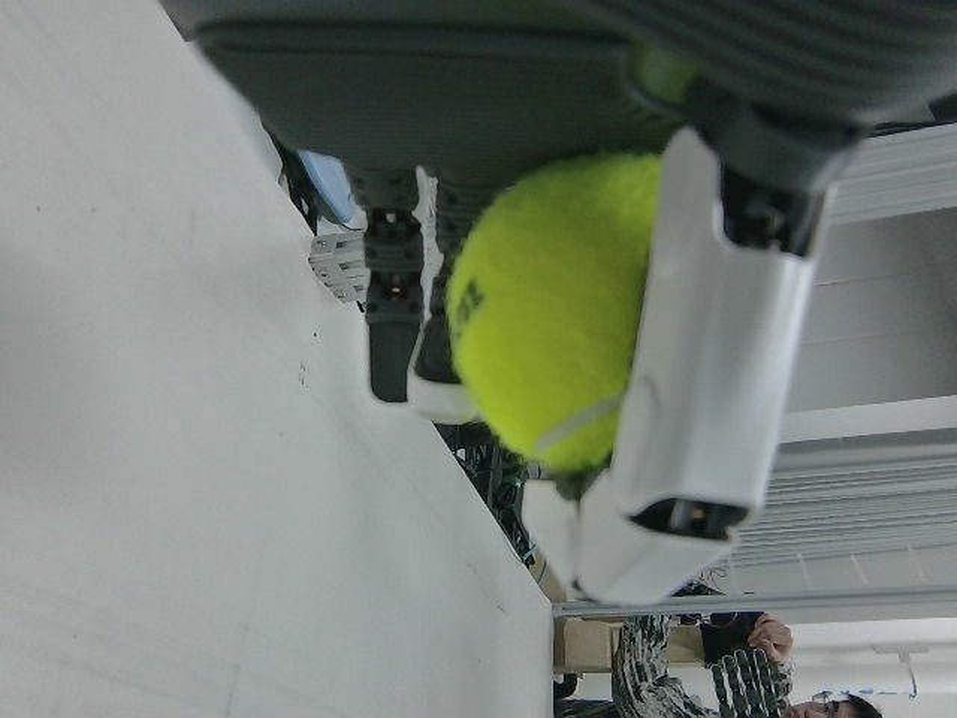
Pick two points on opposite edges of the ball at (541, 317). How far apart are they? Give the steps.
Physical span ≈ 4.9 cm
Endpoints: (521, 455), (564, 164)
Span in the image = sqrt((564 - 521)^2 + (455 - 164)^2) = 294 px
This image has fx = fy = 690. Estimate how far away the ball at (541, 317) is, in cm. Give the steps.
Depth = focal length * physical span / span in the image = 690 * 4.9 / 294 = 11.5 cm
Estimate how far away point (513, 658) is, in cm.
116.8
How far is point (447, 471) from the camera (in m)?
0.935
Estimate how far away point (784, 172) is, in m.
0.079
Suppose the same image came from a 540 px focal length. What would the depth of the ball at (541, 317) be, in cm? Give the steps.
Depth = focal length * physical span / span in the image = 540 * 4.9 / 294 = 9.0 cm
